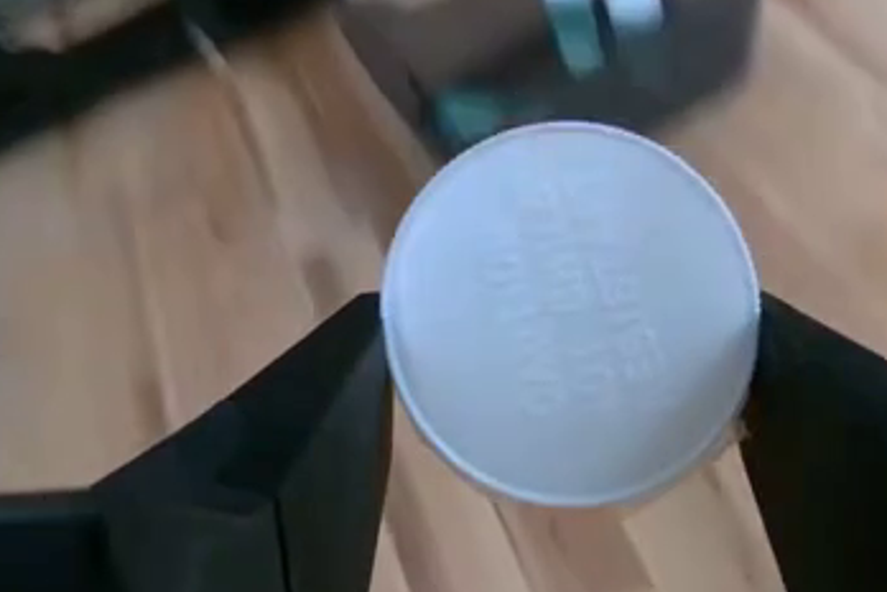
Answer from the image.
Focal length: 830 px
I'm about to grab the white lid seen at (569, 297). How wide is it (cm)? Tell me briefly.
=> The span of the white lid seen at (569, 297) from edge to edge is 4.4 cm.
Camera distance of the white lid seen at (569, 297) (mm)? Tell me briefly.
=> The estimated depth of the white lid seen at (569, 297) from the camera is 96 mm.
